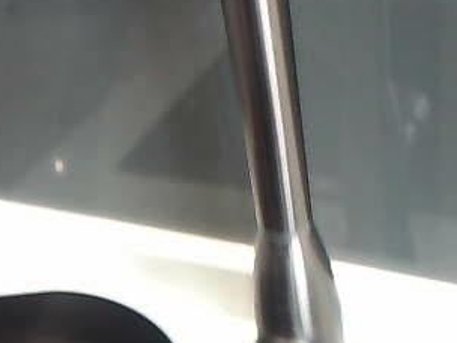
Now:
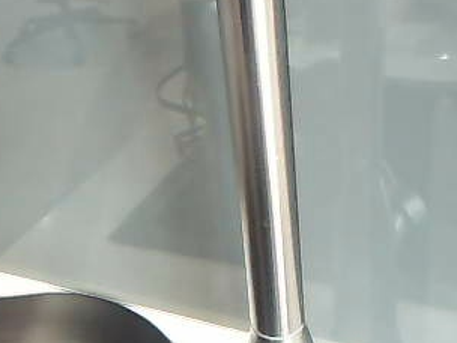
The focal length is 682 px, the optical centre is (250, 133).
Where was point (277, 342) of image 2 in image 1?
[286, 243]
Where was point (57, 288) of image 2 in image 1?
[66, 213]
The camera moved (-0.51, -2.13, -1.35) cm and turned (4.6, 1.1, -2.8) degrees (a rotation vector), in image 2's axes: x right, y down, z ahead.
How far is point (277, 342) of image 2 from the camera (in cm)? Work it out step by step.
In image 1: (286, 243)
Lens distortion: small
With the camera's turn undone = (286, 243) rotated by (-4.6, -1.1, 2.8) degrees = (267, 301)
Disparity in y = 301 - 342 = -41 px
Pixels from centre = 301 - 133 = 168 px
Depth = (focal length * move down - pixels from centre * move ahead) / disparity = (682 * (-2.13) - 168 * (-1.35)) / (-41) = (-1452.66 - (-226.8)) / (-41) = -1225.86 / (-41) = 29.9 cm
